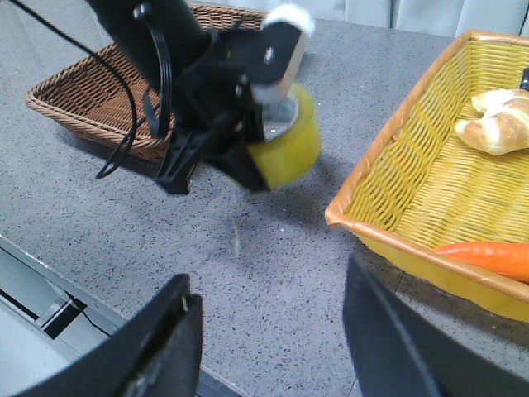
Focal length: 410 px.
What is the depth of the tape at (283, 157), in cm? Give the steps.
True size ≈ 7.7 cm
Edge pixels: (264, 177), (314, 108)
Size in the image = √((314 − 264)² + (177 − 108)²) = 85 px
Depth = focal length × true size ÷ size in the image = 410 × 7.7 ÷ 85 = 37.1 cm
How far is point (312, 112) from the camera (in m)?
0.368
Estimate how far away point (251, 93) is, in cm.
29.5
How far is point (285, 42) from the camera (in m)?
0.269
